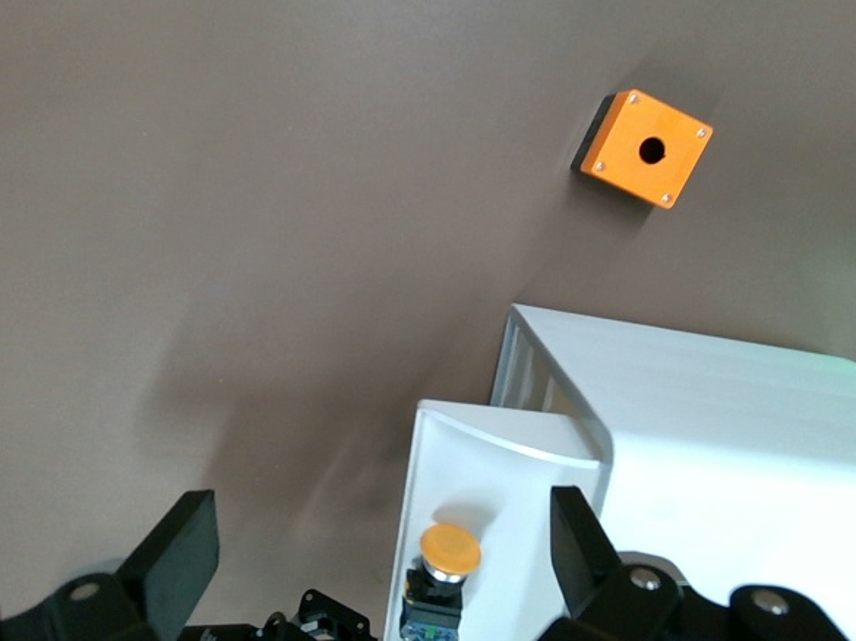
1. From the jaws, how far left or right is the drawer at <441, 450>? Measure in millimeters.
Right 24 millimeters.
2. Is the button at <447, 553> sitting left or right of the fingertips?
Right.
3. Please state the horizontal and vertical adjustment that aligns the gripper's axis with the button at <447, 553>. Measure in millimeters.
Right 27 millimeters / down 107 millimeters.
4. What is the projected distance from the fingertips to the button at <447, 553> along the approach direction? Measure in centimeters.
14.5 centimeters.
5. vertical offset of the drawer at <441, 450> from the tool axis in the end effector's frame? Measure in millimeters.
Down 49 millimeters.
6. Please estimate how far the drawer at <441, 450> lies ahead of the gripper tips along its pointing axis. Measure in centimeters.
15.6 centimeters.
